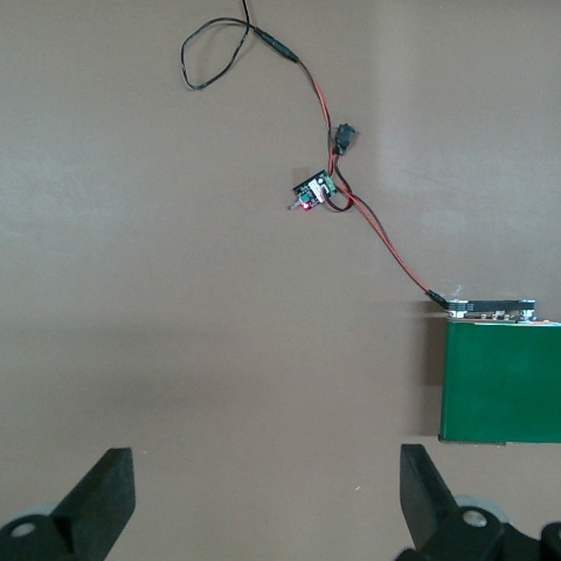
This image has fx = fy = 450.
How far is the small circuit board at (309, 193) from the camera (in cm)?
59.1
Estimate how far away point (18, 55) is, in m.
0.592
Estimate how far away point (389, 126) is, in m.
0.598
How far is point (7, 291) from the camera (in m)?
0.619
